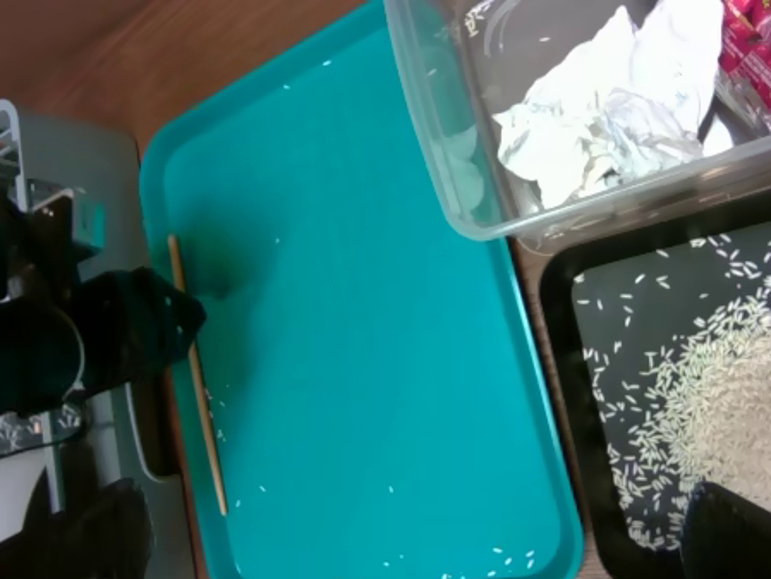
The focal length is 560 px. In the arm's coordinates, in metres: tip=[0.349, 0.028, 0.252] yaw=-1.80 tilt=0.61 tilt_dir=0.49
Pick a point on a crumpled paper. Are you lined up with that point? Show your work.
Crumpled paper: pixel (600, 112)
Where the gripper would land, going straight down: (599, 376)
Gap right in the picture ≈ 0.004 m
Gap up in the picture ≈ 0.140 m
Picture right, in the arm's axes = (cos(yaw), sin(yaw)) = (cos(-1.80), sin(-1.80)) = (-0.227, -0.974)
Picture up, in the arm's axes = (-sin(yaw), cos(yaw)) = (0.974, -0.227)
Move = gap right * picture right + gap up * picture up = 0.004 * (-0.227, -0.974) + 0.140 * (0.974, -0.227) = (0.135, -0.036) m
Goal = tip + move = (0.349, 0.028) + (0.135, -0.036) = (0.484, -0.008) m
Length of the move = sqrt(0.135^2 + (-0.036)^2) = 0.140 m
Lined up (within 0.02 m)? 0.140 >= 0.02, so no
